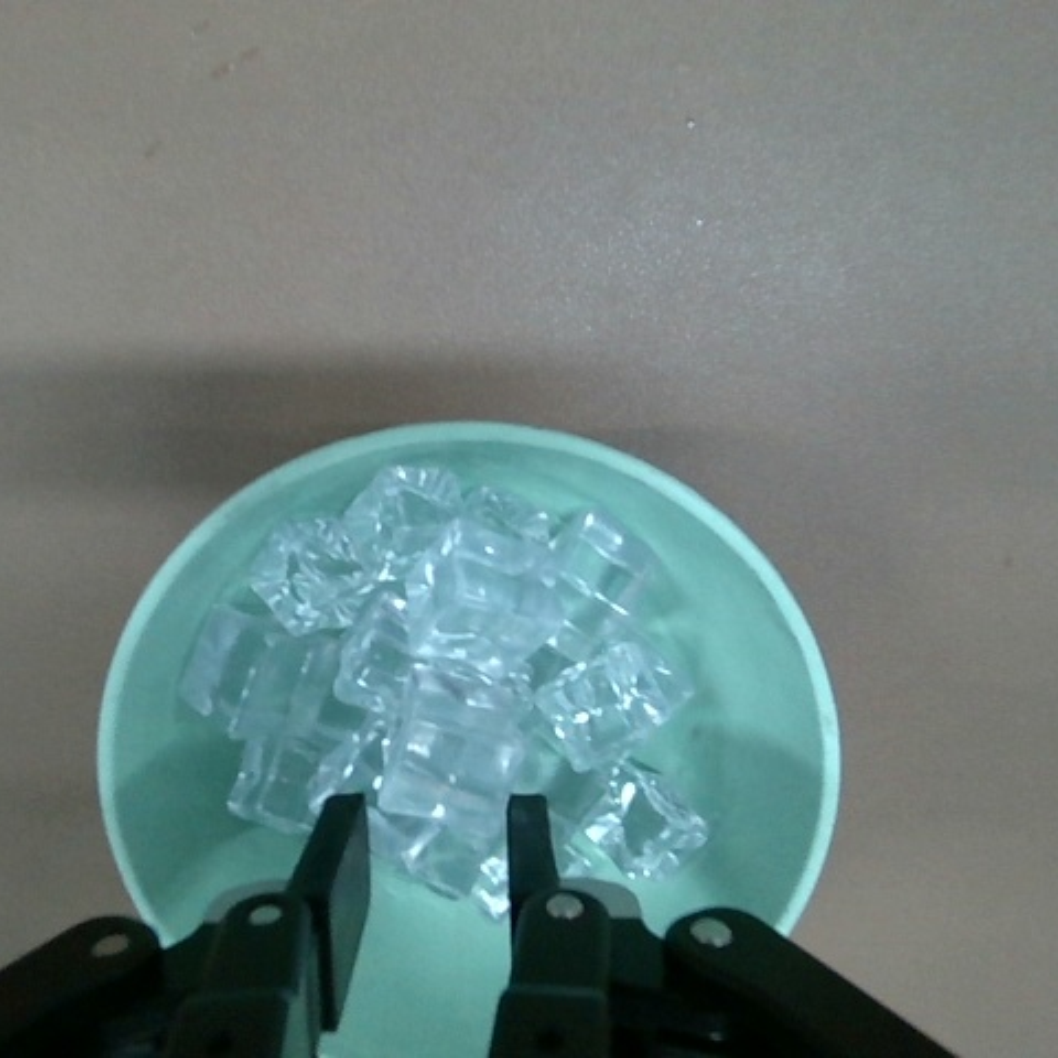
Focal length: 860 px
Input: Please provide the camera-relative position of the ice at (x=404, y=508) as an (x, y, z) triple in millimetres, using the convention x right, y down, z forward.
Output: [-17, -5, 170]
